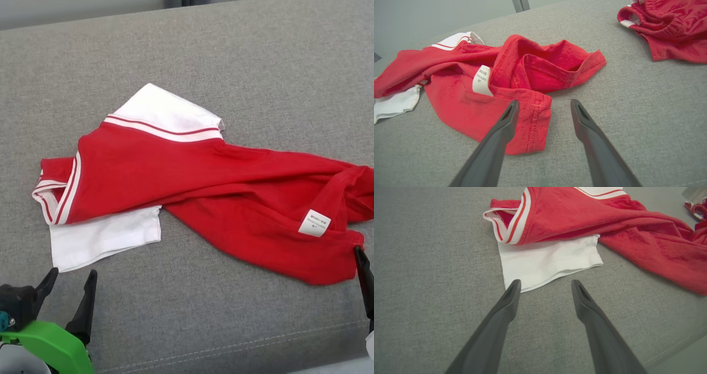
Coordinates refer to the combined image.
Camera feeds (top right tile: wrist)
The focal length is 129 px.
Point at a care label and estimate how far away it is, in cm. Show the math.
Location: (481, 80)
Edges: (479, 67), (483, 94)
Apparent span = sqrt((483 - 479)**2 + (94 - 67)**2) = 27 px
Real span ~ 2.7 cm
Depth = focal length * real span / apparent span = 129 * 2.7 / 27 = 12.9 cm
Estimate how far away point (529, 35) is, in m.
0.267
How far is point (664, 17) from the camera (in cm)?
15.8
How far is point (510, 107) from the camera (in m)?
0.097
